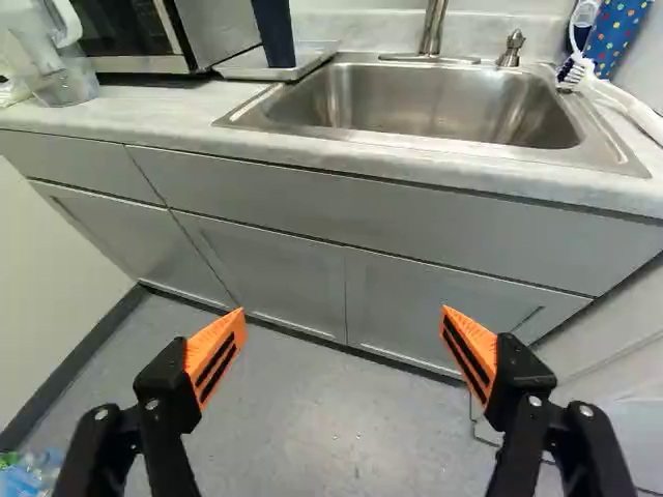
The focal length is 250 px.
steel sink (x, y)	[425, 103]
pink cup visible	No.
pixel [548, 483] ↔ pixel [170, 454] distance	1107 mm.
